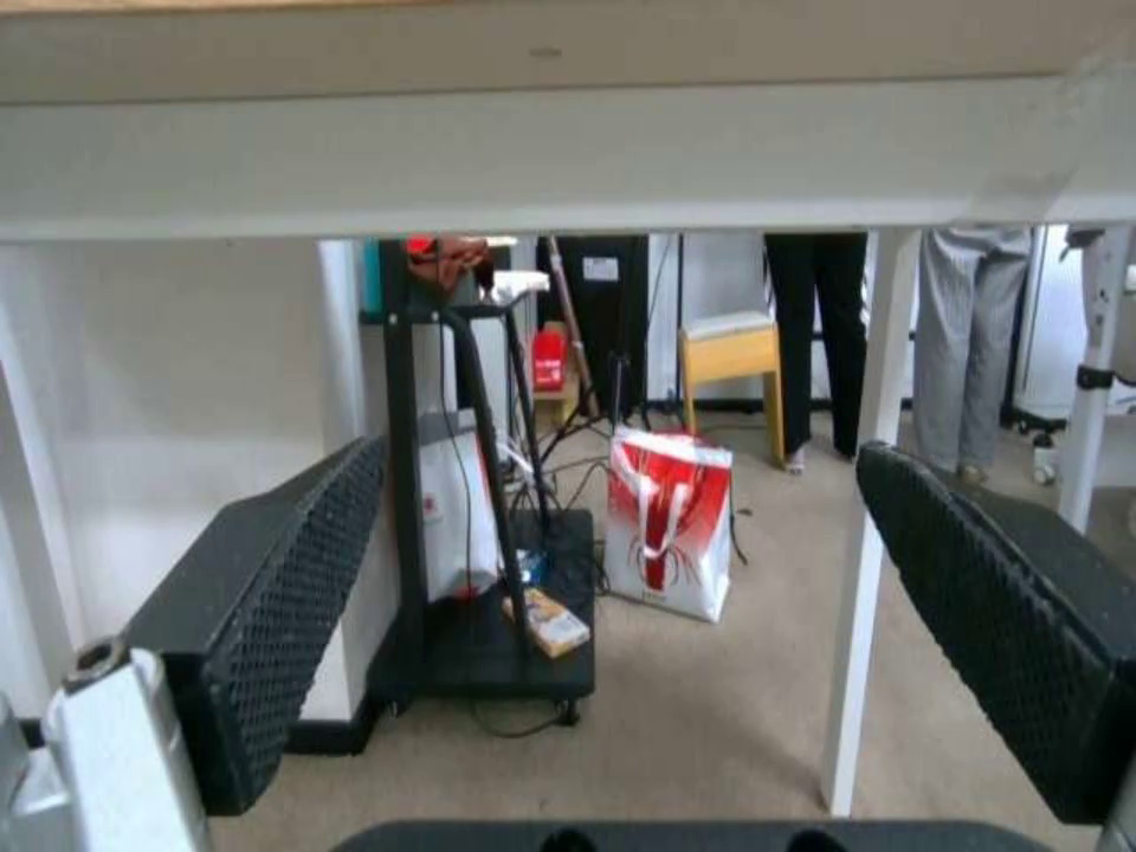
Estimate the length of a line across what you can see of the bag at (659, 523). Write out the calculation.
Actual size ~ 28.3 cm
Endpoints: (607, 521), (729, 527)
Size in pixels = sqrt((729 - 607)**2 + (527 - 521)**2) = 122 px
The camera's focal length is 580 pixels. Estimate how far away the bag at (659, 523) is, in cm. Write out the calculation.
Depth = focal length * actual size / size in pixels = 580 * 28.3 / 122 = 134.5 cm
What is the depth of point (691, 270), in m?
2.798
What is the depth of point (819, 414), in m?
2.675
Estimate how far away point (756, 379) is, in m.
2.730
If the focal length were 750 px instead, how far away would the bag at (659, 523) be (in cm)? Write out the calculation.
Depth = focal length * actual size / size in pixels = 750 * 28.3 / 122 = 174.0 cm
